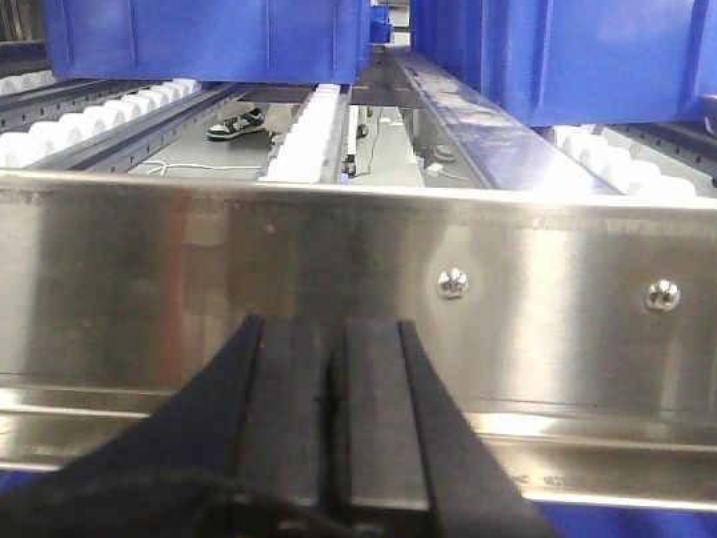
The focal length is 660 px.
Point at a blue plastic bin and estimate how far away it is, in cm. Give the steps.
Location: (207, 5)
Edges: (44, 7), (367, 7)
Size in pixels = 367 - 44 = 323 px
Physical size ≈ 32.1 cm
Depth = focal length × physical size / size in pixels = 660 × 32.1 / 323 = 65.6 cm
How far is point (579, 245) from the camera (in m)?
0.19
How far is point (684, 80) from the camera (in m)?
0.46
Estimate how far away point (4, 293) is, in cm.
19.9
